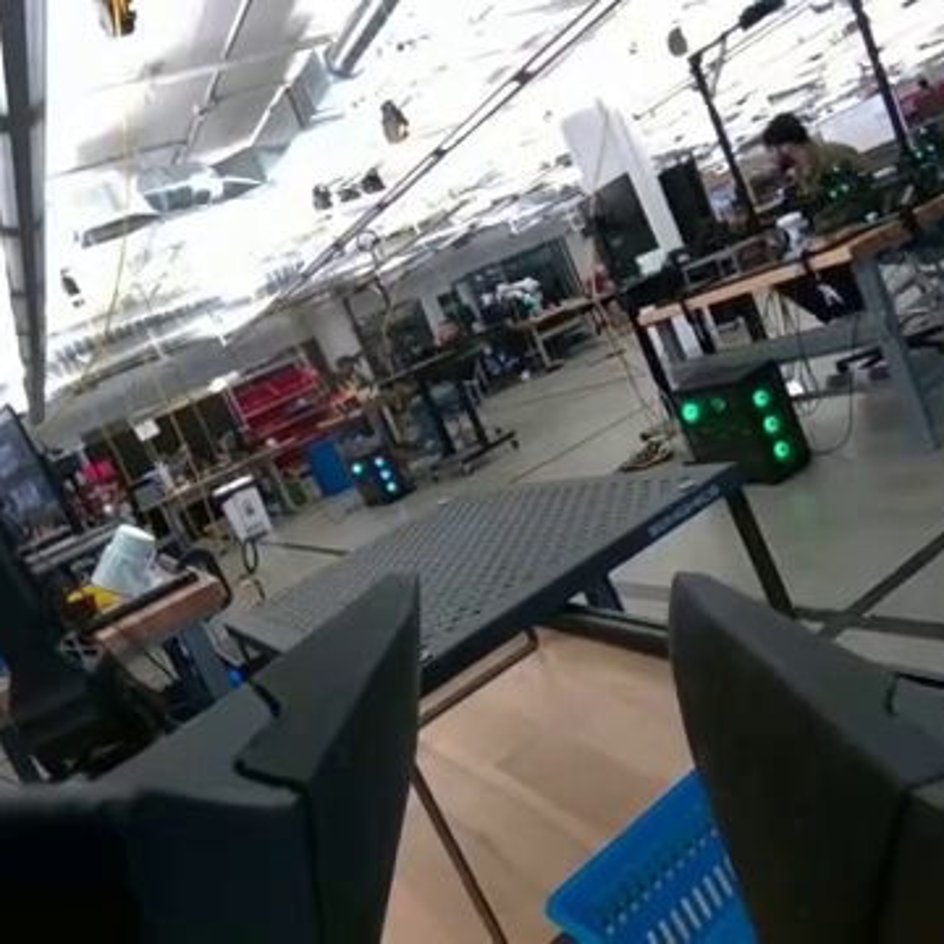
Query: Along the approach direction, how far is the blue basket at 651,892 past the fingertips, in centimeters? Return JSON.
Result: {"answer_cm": 17.0}
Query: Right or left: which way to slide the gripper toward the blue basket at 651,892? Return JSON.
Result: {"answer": "right"}
